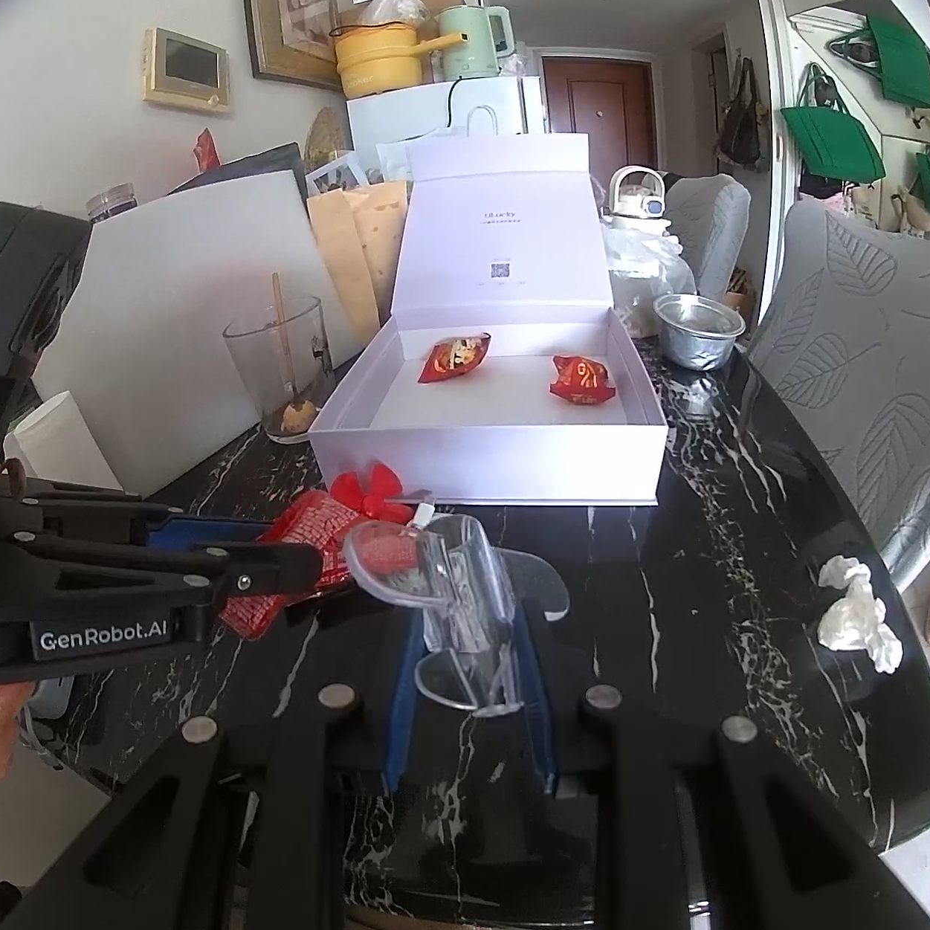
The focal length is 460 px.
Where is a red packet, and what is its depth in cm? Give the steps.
Location: (581, 381)
Endpoints: (557, 377), (610, 384)
Apparent size = √((610 - 557)² + (384 - 377)²) = 53 px
Physical size ≈ 4.4 cm
Distance = focal length × physical size / apparent size = 460 × 4.4 / 53 = 38.2 cm
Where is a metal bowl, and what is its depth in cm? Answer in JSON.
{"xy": [705, 337], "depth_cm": 36.7}
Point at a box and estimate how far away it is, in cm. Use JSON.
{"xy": [503, 250], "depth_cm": 43.2}
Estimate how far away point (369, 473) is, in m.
0.290
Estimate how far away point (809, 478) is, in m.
0.275
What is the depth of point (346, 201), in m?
0.392
